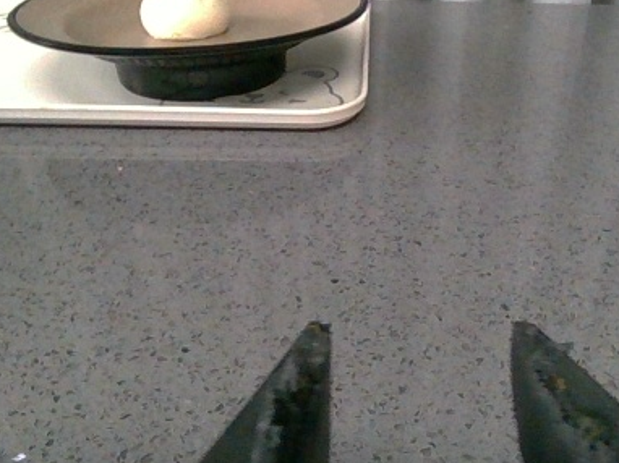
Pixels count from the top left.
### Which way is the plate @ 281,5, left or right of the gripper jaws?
left

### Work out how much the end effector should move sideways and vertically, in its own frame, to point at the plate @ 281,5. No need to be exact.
7 centimetres to the left, 5 centimetres down

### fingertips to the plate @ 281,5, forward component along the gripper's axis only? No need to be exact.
approximately 41 centimetres

